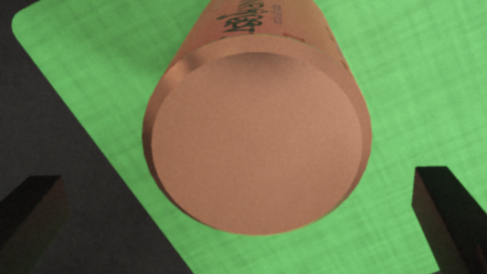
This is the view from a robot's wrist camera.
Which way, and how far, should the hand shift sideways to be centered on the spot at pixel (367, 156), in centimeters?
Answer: 3.7cm to the right
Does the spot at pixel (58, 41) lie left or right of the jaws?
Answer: left
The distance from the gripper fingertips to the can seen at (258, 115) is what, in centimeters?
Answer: about 4.1cm
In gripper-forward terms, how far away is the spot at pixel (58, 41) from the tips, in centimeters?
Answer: about 14.9cm
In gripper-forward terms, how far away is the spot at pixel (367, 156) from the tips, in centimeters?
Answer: about 4.5cm
